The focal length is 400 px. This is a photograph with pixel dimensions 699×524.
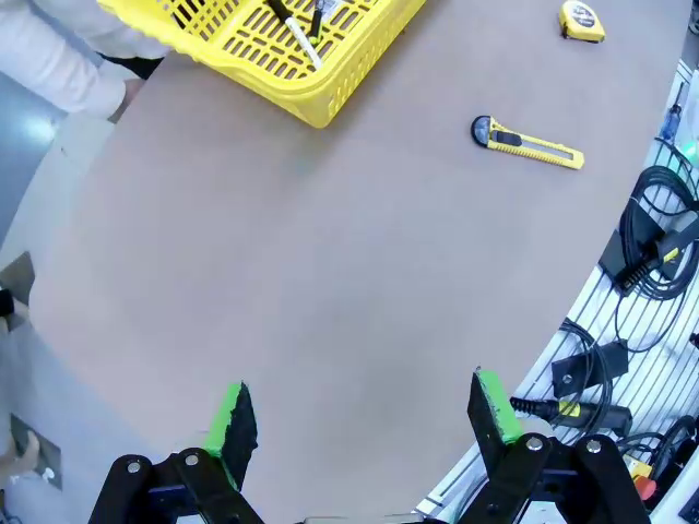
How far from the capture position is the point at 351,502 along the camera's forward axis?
0.423 m

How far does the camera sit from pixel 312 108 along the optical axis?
1.024 ft

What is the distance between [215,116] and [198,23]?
0.117 metres

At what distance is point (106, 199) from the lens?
433 millimetres

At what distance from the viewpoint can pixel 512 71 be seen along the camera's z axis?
16.19 inches

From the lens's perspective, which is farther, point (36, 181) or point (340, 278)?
point (36, 181)

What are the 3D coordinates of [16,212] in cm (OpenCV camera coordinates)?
(-154.4, -25.1, 136.6)

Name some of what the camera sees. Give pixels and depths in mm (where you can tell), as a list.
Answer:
- white marker [303,42]: 403 mm
- wrists [107,96]: 453 mm
- dark pen [316,14]: 406 mm
- basket [328,94]

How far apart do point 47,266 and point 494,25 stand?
67.7 cm

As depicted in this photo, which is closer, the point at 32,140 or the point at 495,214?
the point at 495,214

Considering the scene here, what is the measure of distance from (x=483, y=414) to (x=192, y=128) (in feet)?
1.441

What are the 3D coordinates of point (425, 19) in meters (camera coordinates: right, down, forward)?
(0.095, -0.304, 0.414)

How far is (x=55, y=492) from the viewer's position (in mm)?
1372

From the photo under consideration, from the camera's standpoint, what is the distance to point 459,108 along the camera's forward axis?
415 mm

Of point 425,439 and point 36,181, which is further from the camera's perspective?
point 36,181

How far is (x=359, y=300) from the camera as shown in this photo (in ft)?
1.383

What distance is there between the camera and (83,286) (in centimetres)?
43.6

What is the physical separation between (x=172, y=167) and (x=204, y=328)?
0.193 metres
